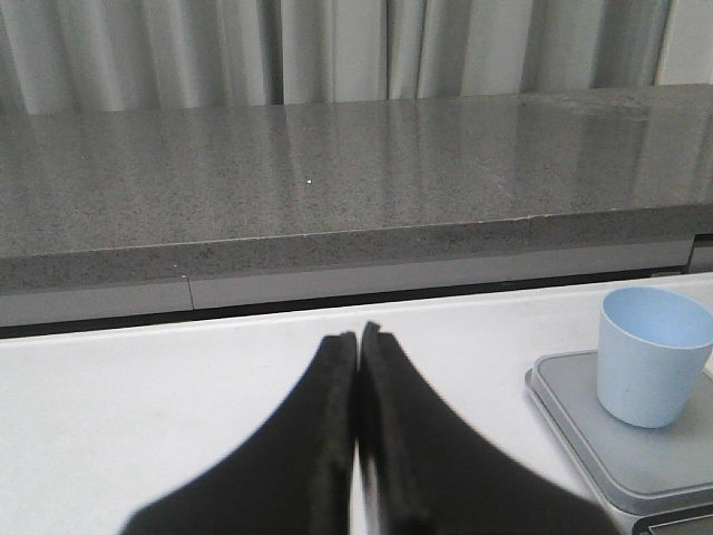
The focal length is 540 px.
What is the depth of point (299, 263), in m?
0.574
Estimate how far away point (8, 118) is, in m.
1.008
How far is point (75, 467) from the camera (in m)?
0.419
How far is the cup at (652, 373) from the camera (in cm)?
38.8
